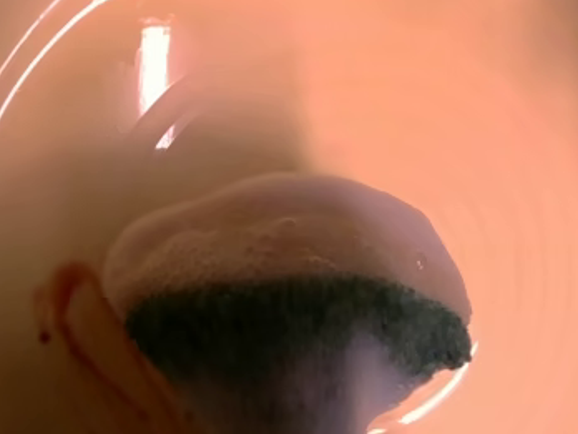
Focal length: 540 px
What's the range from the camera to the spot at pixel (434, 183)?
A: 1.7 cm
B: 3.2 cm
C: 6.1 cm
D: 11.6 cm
D
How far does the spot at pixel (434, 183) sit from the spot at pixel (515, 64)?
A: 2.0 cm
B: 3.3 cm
B
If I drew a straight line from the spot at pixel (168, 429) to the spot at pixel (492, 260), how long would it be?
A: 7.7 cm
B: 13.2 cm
A
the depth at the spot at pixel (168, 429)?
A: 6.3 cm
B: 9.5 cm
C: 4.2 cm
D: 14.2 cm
B
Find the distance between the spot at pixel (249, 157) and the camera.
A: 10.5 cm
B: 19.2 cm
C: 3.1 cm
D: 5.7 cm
A
